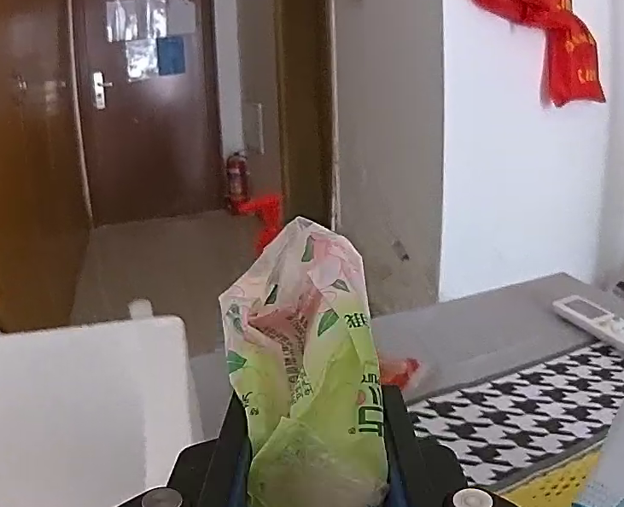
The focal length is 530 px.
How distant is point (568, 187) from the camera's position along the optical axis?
5.360ft

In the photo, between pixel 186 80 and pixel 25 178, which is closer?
pixel 25 178

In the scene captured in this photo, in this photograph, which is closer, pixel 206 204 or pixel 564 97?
pixel 564 97

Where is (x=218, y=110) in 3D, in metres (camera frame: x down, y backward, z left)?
(-1.054, -3.735, 0.691)

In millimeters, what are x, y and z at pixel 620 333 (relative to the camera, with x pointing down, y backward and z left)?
(87, -506, -341)

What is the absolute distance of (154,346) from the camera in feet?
0.834

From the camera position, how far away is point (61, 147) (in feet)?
8.535

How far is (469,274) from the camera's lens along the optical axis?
5.228 feet

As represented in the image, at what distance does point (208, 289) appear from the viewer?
101.55 inches

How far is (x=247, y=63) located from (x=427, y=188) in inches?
92.65

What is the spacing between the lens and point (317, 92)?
277.2 cm

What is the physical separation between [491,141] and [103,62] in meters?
2.926

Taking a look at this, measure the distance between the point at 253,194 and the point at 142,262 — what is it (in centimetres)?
104.3

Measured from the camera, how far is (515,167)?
1.532 meters

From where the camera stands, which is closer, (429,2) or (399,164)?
(429,2)

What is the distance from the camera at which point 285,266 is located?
4.87 inches

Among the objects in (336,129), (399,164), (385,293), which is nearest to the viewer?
(399,164)

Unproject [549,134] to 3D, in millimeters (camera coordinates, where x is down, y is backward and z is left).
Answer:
(-386, -1540, -761)

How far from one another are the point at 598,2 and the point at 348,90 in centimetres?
101.1

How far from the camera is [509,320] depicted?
0.594m

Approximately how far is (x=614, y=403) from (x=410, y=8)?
4.476 ft

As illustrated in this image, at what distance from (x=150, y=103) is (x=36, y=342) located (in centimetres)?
362.6

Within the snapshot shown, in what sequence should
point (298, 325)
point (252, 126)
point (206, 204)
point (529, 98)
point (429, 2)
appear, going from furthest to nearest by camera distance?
1. point (206, 204)
2. point (252, 126)
3. point (529, 98)
4. point (429, 2)
5. point (298, 325)
